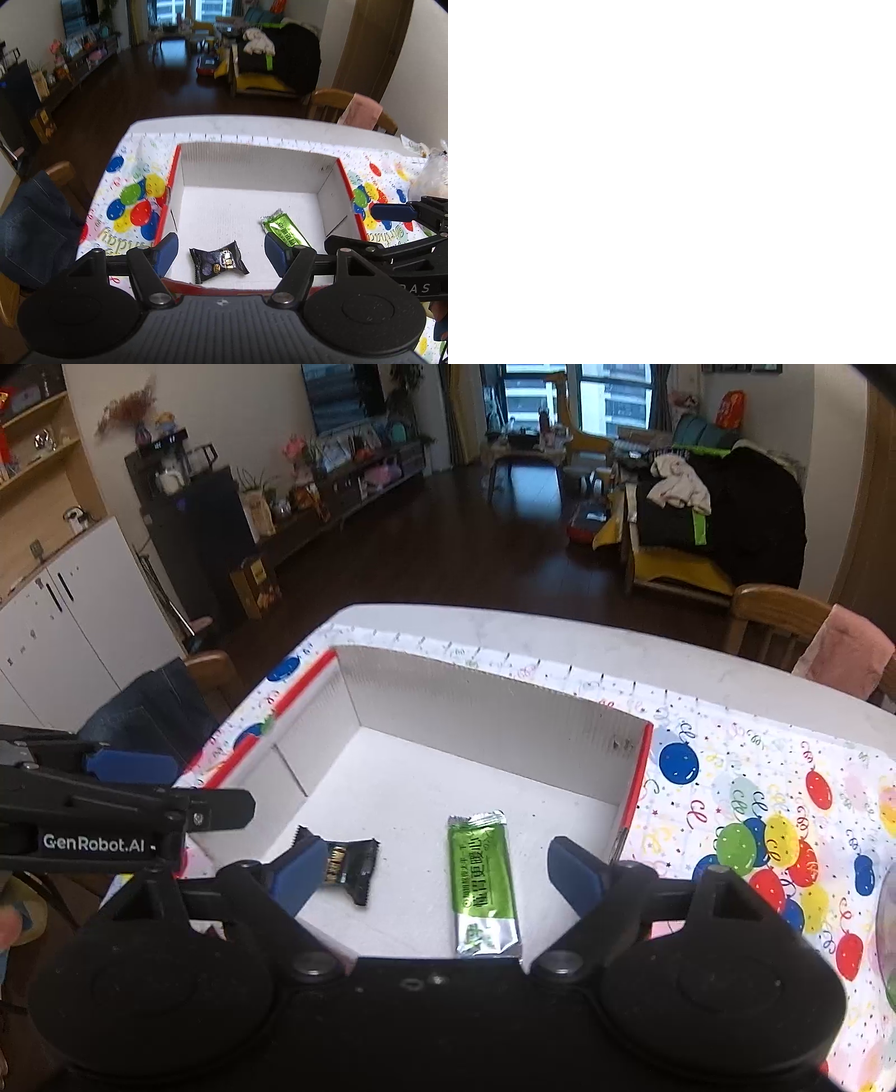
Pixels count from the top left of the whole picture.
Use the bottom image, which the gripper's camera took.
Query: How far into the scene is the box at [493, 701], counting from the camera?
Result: 32.3 cm.
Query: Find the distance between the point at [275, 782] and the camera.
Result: 33.9 cm.
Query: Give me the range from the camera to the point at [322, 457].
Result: 266.4 cm.
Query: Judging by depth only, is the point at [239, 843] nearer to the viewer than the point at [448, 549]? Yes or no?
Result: Yes.
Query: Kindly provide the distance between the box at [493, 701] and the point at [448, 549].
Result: 235.5 cm.
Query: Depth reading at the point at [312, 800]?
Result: 38.4 cm.
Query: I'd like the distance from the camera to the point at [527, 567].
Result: 209.9 cm.
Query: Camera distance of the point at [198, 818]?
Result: 13.9 cm.
